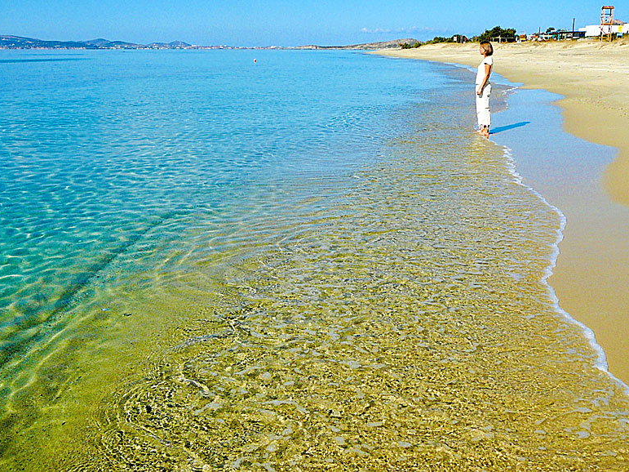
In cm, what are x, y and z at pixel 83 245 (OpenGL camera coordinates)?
(-307, -12, -676)

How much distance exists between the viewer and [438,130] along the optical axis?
1436cm

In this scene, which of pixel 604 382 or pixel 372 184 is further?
pixel 372 184

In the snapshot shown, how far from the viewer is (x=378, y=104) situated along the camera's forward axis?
21393 mm

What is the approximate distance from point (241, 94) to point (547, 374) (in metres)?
26.7

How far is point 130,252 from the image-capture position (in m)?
6.49

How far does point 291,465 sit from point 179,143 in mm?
11945

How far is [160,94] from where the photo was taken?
28.6m

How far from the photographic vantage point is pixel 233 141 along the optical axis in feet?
46.1

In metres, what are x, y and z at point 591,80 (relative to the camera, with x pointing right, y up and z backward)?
(14.28, 8.03, -26.29)

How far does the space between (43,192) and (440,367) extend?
8.33 meters

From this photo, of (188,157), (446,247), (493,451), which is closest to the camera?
(493,451)

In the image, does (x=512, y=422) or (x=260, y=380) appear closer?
(x=512, y=422)

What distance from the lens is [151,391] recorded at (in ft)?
12.1

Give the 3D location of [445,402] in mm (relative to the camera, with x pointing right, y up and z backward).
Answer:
(873, -1110, -3405)

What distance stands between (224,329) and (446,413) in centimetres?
207

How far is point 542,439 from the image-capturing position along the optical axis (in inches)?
120

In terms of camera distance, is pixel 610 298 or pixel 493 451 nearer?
pixel 493 451

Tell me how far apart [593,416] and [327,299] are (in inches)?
95.5

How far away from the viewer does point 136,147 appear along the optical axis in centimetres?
1325

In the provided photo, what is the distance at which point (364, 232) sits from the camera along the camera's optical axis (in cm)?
666

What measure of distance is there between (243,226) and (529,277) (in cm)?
381

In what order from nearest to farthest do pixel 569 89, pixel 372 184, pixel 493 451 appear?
pixel 493 451 < pixel 372 184 < pixel 569 89
